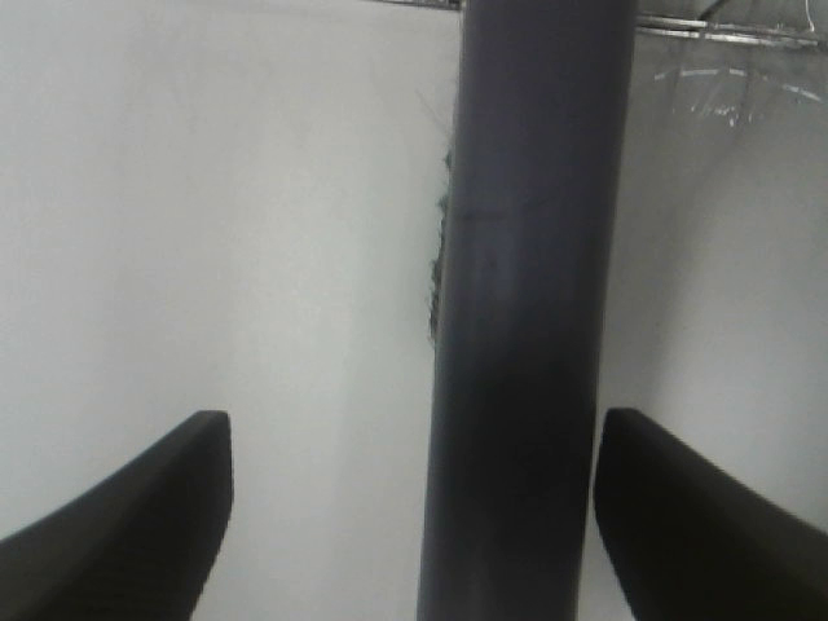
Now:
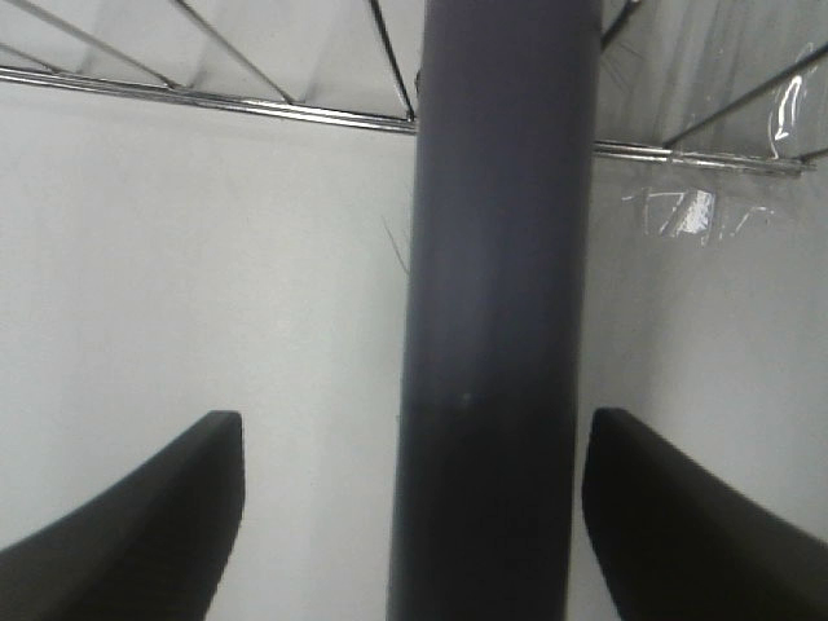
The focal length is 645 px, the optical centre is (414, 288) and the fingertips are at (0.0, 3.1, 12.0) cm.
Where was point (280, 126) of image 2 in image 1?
[314, 0]
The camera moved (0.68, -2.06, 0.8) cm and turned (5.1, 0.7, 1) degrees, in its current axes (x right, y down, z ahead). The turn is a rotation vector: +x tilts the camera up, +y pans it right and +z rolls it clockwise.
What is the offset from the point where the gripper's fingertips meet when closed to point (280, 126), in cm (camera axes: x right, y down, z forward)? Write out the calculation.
Same point in image 1: (314, 0)
Lens distortion: small
With the camera's turn undone = (314, 0) rotated by (-5.1, -0.7, -1) degrees = (305, 68)
Shift in y = 68 - 126 = -58 px
Pixels from centre = 68 - 288 = -220 px
Depth = (focal length * move down - pixels from centre * move ahead) / shift = (645 * (-2.06) - (-220) * 0.8) / (-58) = (-1328.7 - (-176)) / (-58) = -1152.7 / (-58) = 19.9 cm
Right of the camera = (x - centre x) * depth / focal length = (280 - 414) * 19.9 / 645 = -4.1 cm
Down from the camera = (y - centre y) * depth / focal length = (126 - 288) * 19.9 / 645 = -5.0 cm
From the fingertips = (right, down, depth) - fingertips = (-4.1, -5.0, 19.9) - (0.0, 3.1, 12.0) = (-4.1, -8.1, 7.9) cm
Between the fingers? no
